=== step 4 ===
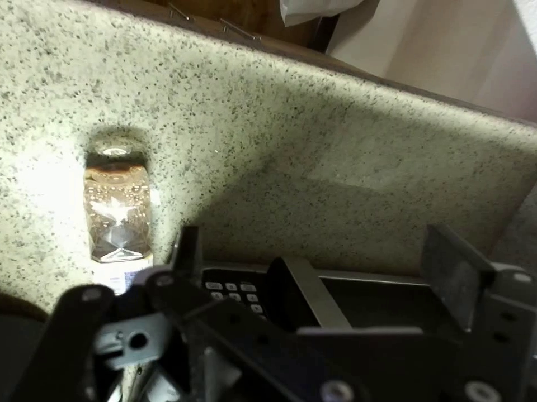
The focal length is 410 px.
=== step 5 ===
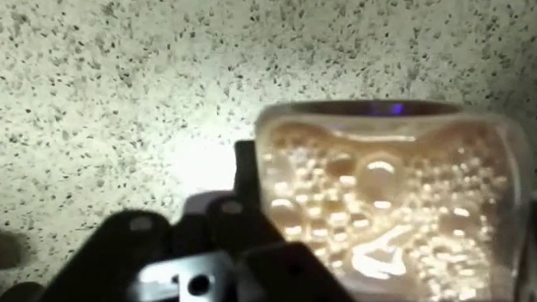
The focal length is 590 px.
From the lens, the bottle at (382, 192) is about 134 millimetres away.
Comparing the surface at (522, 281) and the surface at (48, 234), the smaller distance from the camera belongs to the surface at (522, 281).
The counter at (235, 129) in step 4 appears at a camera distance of 416 millimetres.
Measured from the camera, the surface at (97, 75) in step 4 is 347 millimetres away.
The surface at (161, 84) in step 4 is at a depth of 370 millimetres.
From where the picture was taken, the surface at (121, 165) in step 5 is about 347 millimetres away.
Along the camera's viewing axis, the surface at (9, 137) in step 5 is 336 millimetres out.
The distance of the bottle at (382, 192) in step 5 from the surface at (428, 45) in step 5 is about 213 millimetres.
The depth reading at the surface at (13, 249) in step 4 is 399 millimetres.
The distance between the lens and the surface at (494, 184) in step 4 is 584 millimetres.
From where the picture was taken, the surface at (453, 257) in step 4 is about 144 millimetres away.
